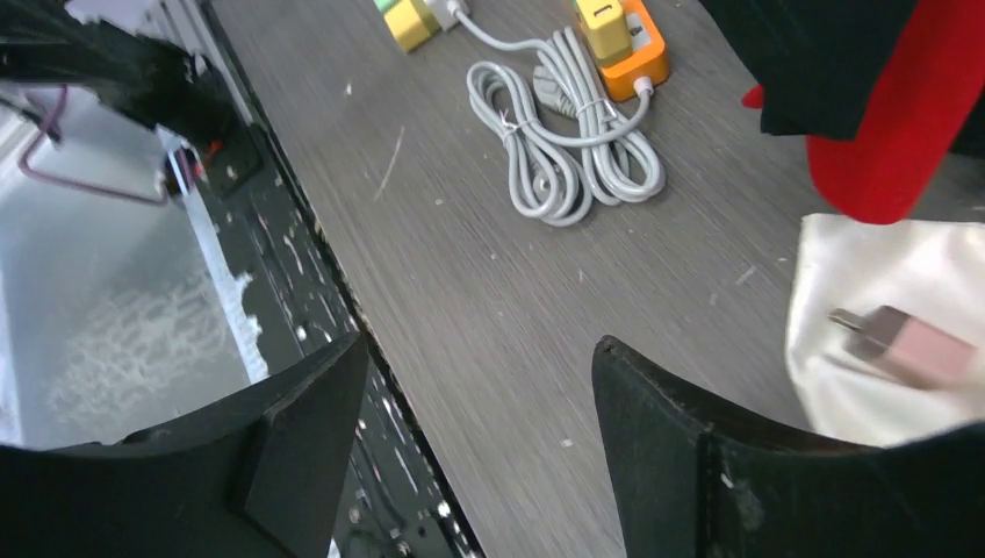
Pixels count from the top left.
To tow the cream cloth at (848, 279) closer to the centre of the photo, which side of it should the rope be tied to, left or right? Left
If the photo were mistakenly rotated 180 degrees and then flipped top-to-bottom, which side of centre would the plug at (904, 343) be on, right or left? Left
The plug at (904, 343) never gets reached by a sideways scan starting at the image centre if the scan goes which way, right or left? Left
